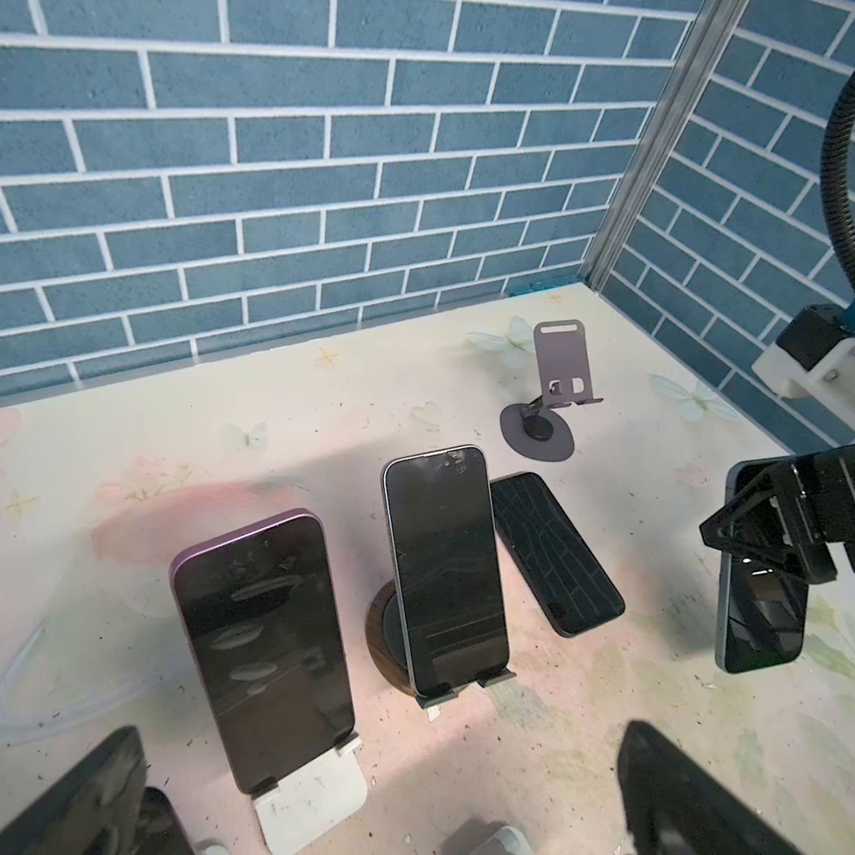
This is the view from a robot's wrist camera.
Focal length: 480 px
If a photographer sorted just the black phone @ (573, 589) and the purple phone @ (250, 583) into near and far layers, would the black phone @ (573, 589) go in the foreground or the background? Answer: the background
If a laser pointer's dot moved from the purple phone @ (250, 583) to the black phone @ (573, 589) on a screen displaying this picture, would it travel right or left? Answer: right
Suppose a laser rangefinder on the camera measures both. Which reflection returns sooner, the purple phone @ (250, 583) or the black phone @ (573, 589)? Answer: the purple phone
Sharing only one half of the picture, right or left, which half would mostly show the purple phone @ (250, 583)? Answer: left
